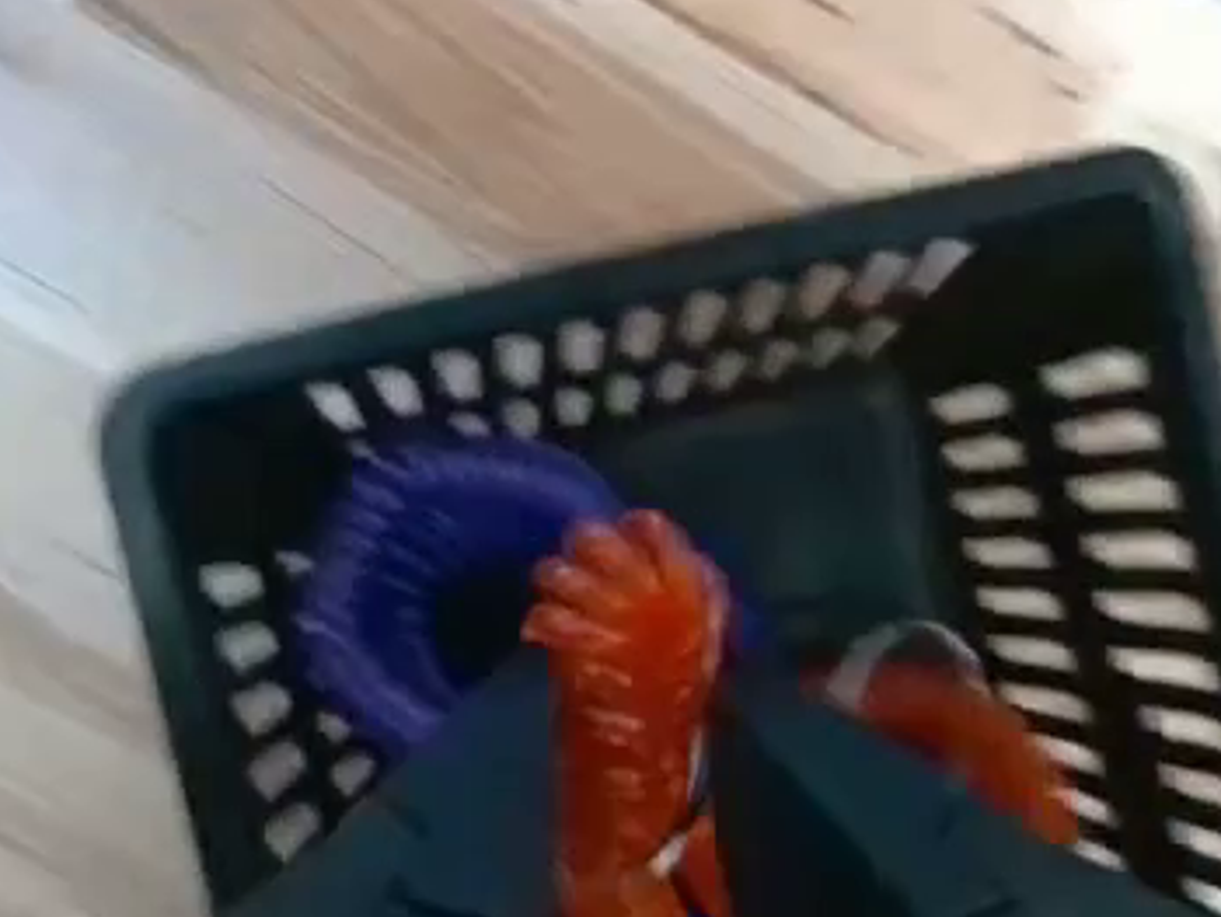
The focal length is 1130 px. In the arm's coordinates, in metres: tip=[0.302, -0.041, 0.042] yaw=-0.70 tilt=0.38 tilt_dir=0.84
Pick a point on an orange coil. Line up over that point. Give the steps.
Orange coil: pixel (964, 740)
Where the gripper would land: (650, 679)
Gap right in the image: about 0.044 m
Gap up in the image: about -0.012 m
Image right, in the arm's axes = (cos(yaw), sin(yaw)) = (cos(-0.70), sin(-0.70)) = (0.765, -0.644)
Image up, in the arm's axes = (-sin(yaw), cos(yaw)) = (0.644, 0.765)
Move = gap right * image right + gap up * image up = 0.044 * (0.765, -0.644) + (-0.012) * (0.644, 0.765) = (0.026, -0.038) m
New position = tip + move = (0.302, -0.041) + (0.026, -0.038) = (0.328, -0.079) m
Length of the move = sqrt(0.026^2 + (-0.038)^2) = 0.046 m
Already lined up (within 0.02 m)? 0.046 >= 0.02, so no
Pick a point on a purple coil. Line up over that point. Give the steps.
Purple coil: pixel (434, 566)
Where the gripper would land: (650, 679)
Gap right in the image: about -0.024 m
Gap up in the image: about 0.010 m
Image right, in the arm's axes = (cos(yaw), sin(yaw)) = (cos(-0.70), sin(-0.70)) = (0.765, -0.644)
Image up, in the arm's axes = (-sin(yaw), cos(yaw)) = (0.644, 0.765)
Move = gap right * image right + gap up * image up = -0.024 * (0.765, -0.644) + 0.010 * (0.644, 0.765) = (-0.012, 0.023) m
New position = tip + move = (0.302, -0.041) + (-0.012, 0.023) = (0.290, -0.018) m
Length of the move = sqrt((-0.012)^2 + 0.023^2) = 0.026 m
Already lined up (within 0.02 m)? 0.026 >= 0.02, so no
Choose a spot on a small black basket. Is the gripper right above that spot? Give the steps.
Small black basket: pixel (661, 305)
Where the gripper would land: (650, 679)
Gap right in the image: about 0.002 m
Gap up in the image: about 0.038 m
Image right, in the arm's axes = (cos(yaw), sin(yaw)) = (cos(-0.70), sin(-0.70)) = (0.765, -0.644)
Image up, in the arm's axes = (-sin(yaw), cos(yaw)) = (0.644, 0.765)
Move = gap right * image right + gap up * image up = 0.002 * (0.765, -0.644) + 0.038 * (0.644, 0.765) = (0.026, 0.028) m
New position = tip + move = (0.302, -0.041) + (0.026, 0.028) = (0.328, -0.013) m
Length of the move = sqrt(0.026^2 + 0.028^2) = 0.038 m
Lined up (within 0.02 m)? 0.038 >= 0.02, so no
